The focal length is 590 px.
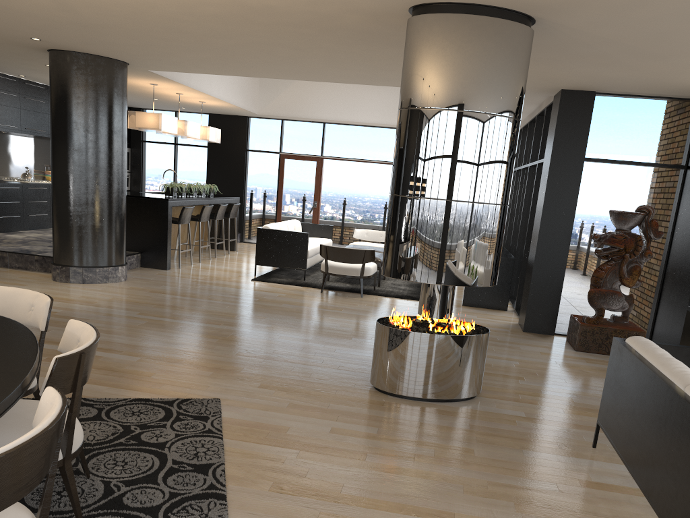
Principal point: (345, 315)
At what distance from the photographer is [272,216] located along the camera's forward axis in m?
13.3

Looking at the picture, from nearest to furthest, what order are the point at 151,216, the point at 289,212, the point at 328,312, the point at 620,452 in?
the point at 620,452, the point at 328,312, the point at 151,216, the point at 289,212

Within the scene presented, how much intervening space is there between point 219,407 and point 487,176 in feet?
7.91

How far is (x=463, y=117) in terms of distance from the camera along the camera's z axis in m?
3.99

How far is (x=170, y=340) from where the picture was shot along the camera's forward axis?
5413mm

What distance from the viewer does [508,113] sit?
13.4 ft

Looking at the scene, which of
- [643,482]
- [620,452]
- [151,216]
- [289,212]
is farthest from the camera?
[289,212]

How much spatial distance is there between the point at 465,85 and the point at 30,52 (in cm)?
597

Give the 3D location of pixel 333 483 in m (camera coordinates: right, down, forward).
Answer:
(-0.06, 0.88, 3.13)

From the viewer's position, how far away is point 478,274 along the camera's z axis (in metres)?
4.28

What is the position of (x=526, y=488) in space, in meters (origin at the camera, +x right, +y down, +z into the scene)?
(1.00, 0.95, 3.26)

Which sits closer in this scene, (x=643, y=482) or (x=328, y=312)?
(x=643, y=482)

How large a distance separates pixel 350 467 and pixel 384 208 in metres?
11.9

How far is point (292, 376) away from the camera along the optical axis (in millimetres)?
4763

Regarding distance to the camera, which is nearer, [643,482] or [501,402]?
[643,482]

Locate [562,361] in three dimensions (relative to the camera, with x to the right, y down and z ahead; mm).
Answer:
(2170, 450, 5940)

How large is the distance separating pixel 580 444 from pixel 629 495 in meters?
0.66

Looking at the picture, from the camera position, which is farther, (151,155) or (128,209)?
(151,155)

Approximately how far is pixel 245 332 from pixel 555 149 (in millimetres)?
3952

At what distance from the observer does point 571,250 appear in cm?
691

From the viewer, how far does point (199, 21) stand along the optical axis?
4.97m

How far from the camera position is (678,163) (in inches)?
257

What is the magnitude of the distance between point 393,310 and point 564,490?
1827 millimetres
